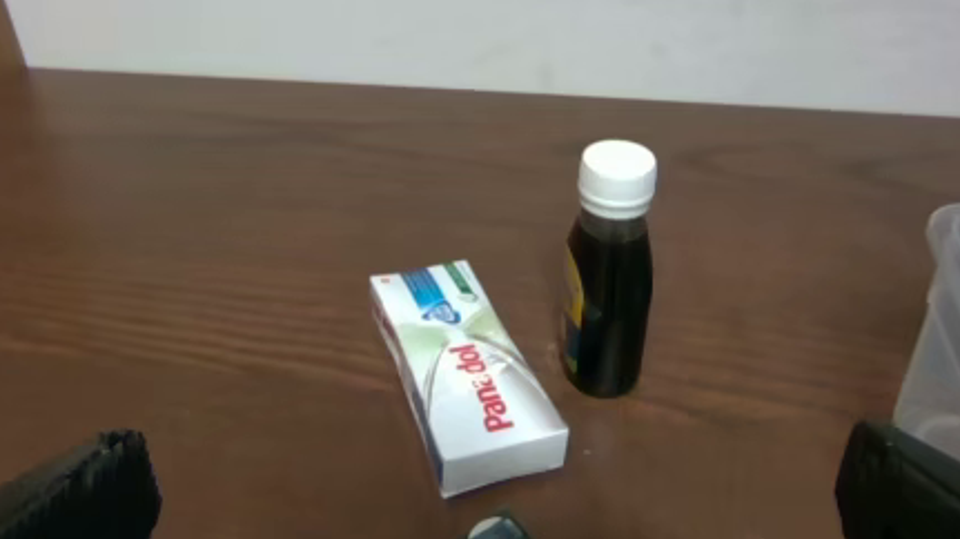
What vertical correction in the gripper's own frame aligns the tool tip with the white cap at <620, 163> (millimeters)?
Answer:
The TCP, moving up or down in the tool frame to center on the white cap at <620, 163>, needs to go 35 mm down.
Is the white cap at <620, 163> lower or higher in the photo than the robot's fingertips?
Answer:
The white cap at <620, 163> is higher in the photo.
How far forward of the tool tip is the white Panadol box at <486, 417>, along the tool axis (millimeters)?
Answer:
142 mm in the pointing direction.
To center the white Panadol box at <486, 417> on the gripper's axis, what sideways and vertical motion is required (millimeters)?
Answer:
You'd move 3 mm to the right and 121 mm down.
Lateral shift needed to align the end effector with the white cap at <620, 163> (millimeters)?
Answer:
That's 53 mm to the right.
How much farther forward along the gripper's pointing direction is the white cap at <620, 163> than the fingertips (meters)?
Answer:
The white cap at <620, 163>: 0.185 m.
